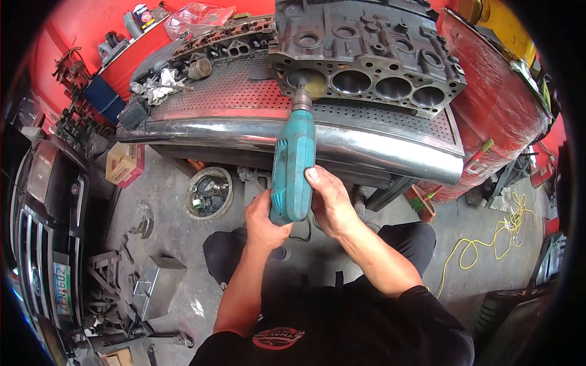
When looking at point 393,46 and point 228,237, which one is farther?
point 228,237

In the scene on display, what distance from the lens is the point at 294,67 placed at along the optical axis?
0.859 ft

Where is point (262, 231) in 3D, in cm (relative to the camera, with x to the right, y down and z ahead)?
(-4.0, 7.0, 30.6)

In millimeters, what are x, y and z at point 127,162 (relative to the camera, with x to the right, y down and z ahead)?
(-1196, -203, 1022)

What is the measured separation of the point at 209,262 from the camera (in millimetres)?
436

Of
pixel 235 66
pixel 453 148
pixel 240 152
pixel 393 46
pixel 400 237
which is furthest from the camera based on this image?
pixel 240 152

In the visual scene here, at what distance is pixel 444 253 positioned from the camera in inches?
28.02

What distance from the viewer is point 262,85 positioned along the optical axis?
1.458 feet

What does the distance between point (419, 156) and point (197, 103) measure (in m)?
0.577

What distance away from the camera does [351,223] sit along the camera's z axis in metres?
0.273

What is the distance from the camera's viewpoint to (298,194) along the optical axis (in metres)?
0.248

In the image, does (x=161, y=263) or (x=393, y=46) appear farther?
(x=161, y=263)

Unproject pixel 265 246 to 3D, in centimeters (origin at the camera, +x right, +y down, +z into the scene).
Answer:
(-3.7, 10.1, 31.8)

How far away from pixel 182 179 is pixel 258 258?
106.5cm

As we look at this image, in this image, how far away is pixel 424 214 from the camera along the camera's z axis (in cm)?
78.5

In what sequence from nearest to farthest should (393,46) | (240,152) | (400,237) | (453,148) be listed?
(393,46)
(453,148)
(400,237)
(240,152)

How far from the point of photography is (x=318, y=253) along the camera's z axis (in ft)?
2.897

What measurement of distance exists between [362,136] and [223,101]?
1.156ft

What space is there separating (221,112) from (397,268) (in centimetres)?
50.6

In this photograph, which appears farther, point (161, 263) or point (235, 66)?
point (161, 263)

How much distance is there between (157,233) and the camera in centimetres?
99.9

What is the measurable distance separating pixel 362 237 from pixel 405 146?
20.6cm

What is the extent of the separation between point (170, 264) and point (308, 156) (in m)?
0.980
